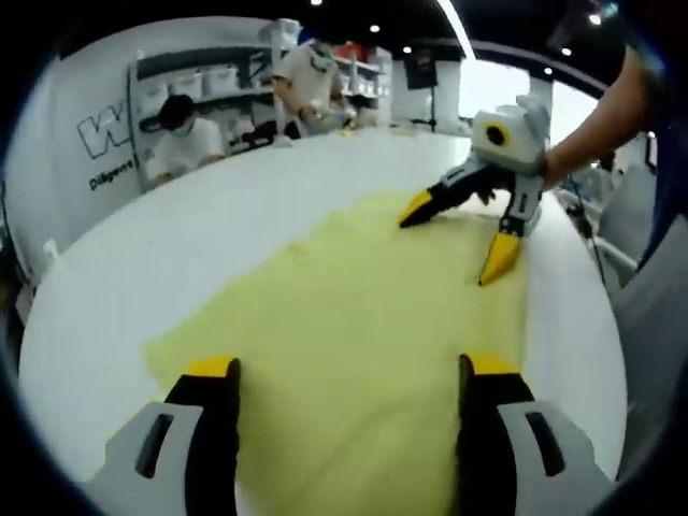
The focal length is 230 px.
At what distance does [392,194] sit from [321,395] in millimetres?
311

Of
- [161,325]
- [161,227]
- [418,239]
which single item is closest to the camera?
[161,325]

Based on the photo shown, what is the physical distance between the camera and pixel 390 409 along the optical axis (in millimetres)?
103

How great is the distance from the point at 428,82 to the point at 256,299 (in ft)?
7.191

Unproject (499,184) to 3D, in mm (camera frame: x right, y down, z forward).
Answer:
(185, -93, 227)

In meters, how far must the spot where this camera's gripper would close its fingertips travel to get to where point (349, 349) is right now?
0.012

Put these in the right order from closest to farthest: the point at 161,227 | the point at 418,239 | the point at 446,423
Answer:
the point at 446,423, the point at 418,239, the point at 161,227

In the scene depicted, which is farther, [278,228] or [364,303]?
[278,228]

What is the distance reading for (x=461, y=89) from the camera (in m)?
3.629

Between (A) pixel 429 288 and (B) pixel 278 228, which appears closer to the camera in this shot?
(A) pixel 429 288

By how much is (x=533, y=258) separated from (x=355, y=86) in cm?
380.5

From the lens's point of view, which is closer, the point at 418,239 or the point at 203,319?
the point at 203,319

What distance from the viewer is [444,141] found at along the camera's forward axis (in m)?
1.145

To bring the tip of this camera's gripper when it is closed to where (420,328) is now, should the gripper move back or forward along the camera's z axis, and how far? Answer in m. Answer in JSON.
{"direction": "forward", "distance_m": 0.022}

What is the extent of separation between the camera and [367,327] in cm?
14.9

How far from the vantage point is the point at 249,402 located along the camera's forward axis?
0.101 meters

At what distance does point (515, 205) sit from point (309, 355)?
8.88 inches

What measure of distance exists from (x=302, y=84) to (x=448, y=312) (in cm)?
164.1

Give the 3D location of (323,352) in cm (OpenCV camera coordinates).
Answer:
(-1.6, 5.7, 13.3)

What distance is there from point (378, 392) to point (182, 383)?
0.101 metres

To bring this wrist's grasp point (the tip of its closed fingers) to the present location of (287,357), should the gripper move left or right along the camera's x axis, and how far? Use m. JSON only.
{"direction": "left", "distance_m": 0.035}

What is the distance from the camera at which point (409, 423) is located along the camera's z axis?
0.095 m

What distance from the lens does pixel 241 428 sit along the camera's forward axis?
88 millimetres

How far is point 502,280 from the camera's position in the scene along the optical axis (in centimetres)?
17.9

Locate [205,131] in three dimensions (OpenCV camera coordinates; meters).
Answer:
(-0.892, -0.798, 1.048)

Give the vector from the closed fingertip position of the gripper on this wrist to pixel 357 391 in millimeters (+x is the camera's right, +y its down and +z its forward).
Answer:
(7, 23, -12)

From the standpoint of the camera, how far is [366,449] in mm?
84
